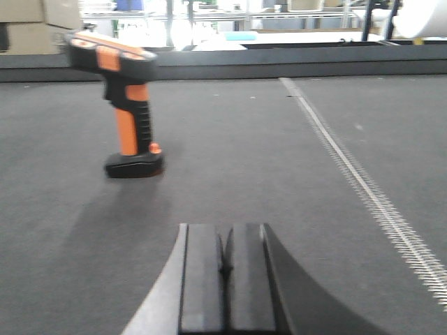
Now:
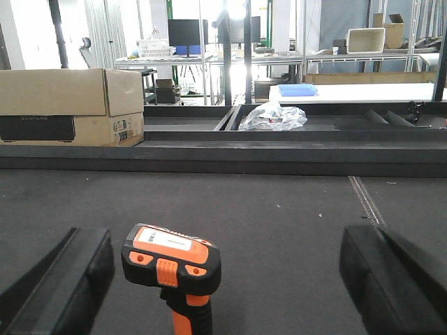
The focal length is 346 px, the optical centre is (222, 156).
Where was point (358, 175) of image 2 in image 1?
[289, 76]
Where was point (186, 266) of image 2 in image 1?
[124, 53]
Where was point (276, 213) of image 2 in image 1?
[216, 100]
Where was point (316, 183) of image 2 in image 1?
[254, 83]
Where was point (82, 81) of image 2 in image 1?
out of view
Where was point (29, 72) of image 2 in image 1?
out of view
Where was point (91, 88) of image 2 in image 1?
out of view
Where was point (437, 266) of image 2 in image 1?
on the gripper
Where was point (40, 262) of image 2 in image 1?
on the gripper
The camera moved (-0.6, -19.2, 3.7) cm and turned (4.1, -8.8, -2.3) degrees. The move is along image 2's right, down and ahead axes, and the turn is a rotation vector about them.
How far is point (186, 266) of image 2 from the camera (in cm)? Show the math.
Match in image 1: (124, 53)
Lens distortion: small
Corrected for the turn = (124, 53) rotated by (-4.1, 8.8, 2.3) degrees = (184, 79)
Disparity in y = 79 - 266 = -187 px
Pixels from centre = 79 - 156 = -77 px
Depth = (focal length · move down - pixels from centre · move ahead) / disparity = (346 · (-19.2) - (-77) · 3.7) / (-187) = (-6643.2 - (-284.9)) / (-187) = -6358.3 / (-187) = 34.0 cm
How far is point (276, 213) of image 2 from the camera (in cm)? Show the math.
Match in image 1: (216, 100)
Lens distortion: small
Corrected for the turn = (216, 100) rotated by (-4.1, 8.8, 2.3) degrees = (271, 126)
Disparity in y = 126 - 213 = -87 px
Pixels from centre = 126 - 156 = -30 px
Depth = (focal length · move down - pixels from centre · move ahead) / disparity = (346 · (-19.2) - (-30) · 3.7) / (-87) = (-6643.2 - (-111)) / (-87) = -6532.2 / (-87) = 75.1 cm
